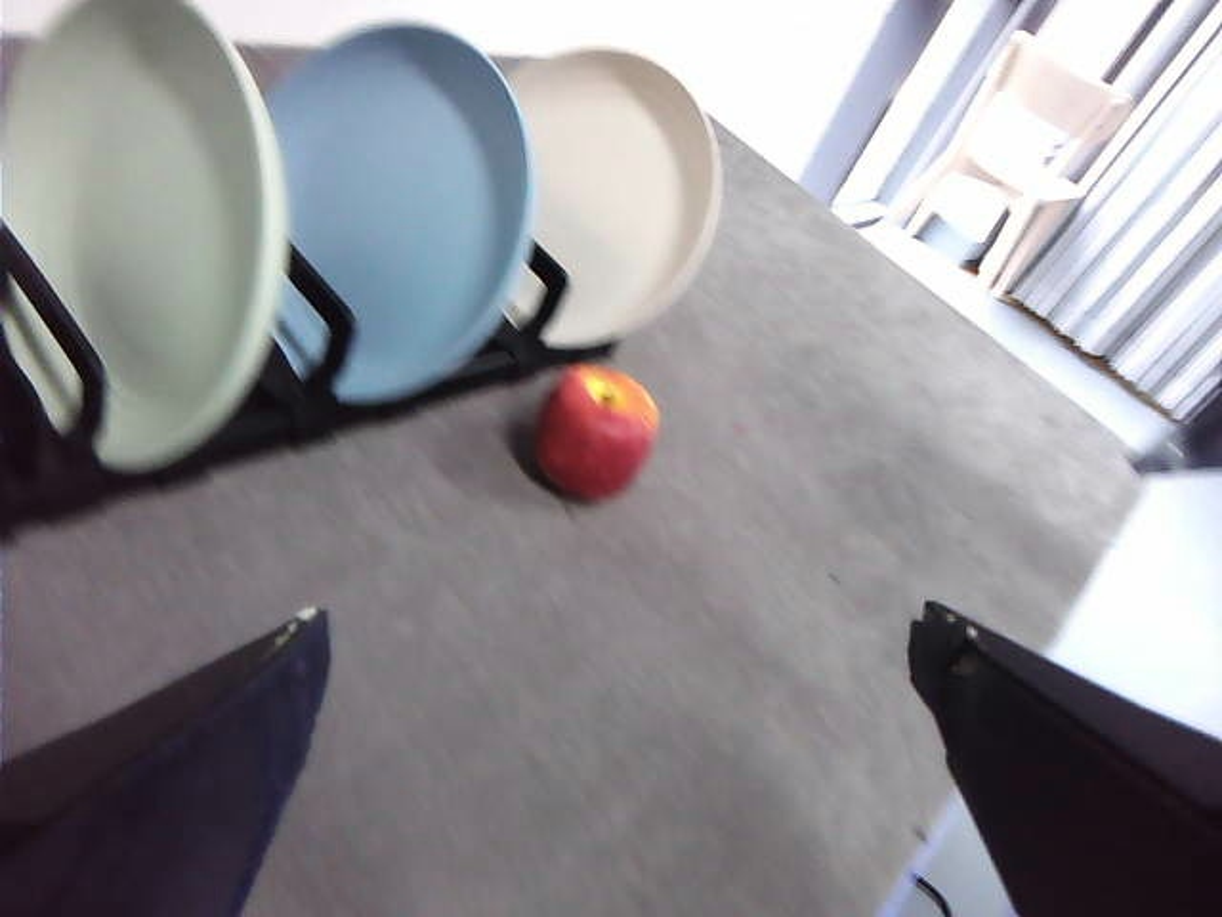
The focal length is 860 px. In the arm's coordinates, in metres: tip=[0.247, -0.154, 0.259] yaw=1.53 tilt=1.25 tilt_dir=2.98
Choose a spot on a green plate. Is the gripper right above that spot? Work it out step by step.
Green plate: at (134, 218)
Where the gripper would land: below the image
Offset right in the image ≈ -0.189 m
Offset up in the image ≈ 0.298 m
Image right, in the arm's axes = (cos(yaw), sin(yaw)) = (cos(1.53), sin(1.53)) = (0.041, 0.999)
Image up, in the arm's axes = (-sin(yaw), cos(yaw)) = (-0.999, 0.041)
Move = offset right × image right + offset up × image up = -0.189 × (0.041, 0.999) + 0.298 × (-0.999, 0.041) = (-0.305, -0.177) m
Goal = tip + move = (0.247, -0.154) + (-0.305, -0.177) = (-0.058, -0.331) m
Distance to move = √((-0.305)² + (-0.177)²) = 0.353 m
Lined up (within 0.02 m)? 0.353 ≥ 0.02, so no
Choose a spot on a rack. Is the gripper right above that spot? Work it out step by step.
Rack: at (289, 409)
Where the gripper would land: below the image
Offset right in the image ≈ -0.106 m
Offset up in the image ≈ 0.278 m
Image right, in the arm's axes = (cos(yaw), sin(yaw)) = (cos(1.53), sin(1.53)) = (0.041, 0.999)
Image up, in the arm's axes = (-sin(yaw), cos(yaw)) = (-0.999, 0.041)
Move = offset right × image right + offset up × image up = -0.106 × (0.041, 0.999) + 0.278 × (-0.999, 0.041) = (-0.282, -0.094) m
Goal = tip + move = (0.247, -0.154) + (-0.282, -0.094) = (-0.035, -0.248) m
Distance to move = √((-0.282)² + (-0.094)²) = 0.297 m
Lined up (within 0.02 m)? 0.297 ≥ 0.02, so no
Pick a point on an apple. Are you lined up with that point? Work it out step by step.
Apple: at (596, 432)
Where the gripper would land: below the image
Offset right in the image ≈ 0.050 m
Offset up in the image ≈ 0.290 m
Image right, in the arm's axes = (cos(yaw), sin(yaw)) = (cos(1.53), sin(1.53)) = (0.041, 0.999)
Image up, in the arm's axes = (-sin(yaw), cos(yaw)) = (-0.999, 0.041)
Move = offset right × image right + offset up × image up = 0.050 × (0.041, 0.999) + 0.290 × (-0.999, 0.041) = (-0.288, 0.062) m
Goal = tip + move = (0.247, -0.154) + (-0.288, 0.062) = (-0.041, -0.092) m
Distance to move = √((-0.288)² + 0.062²) = 0.295 m
Lined up (within 0.02 m)? 0.295 ≥ 0.02, so no
